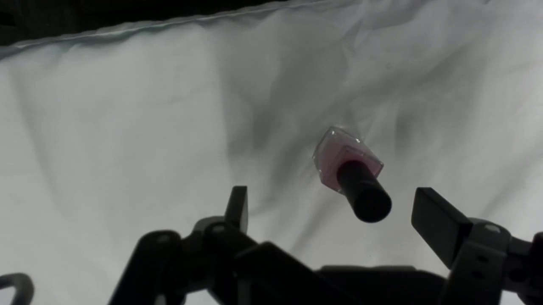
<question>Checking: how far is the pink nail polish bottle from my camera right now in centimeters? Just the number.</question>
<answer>18.0</answer>
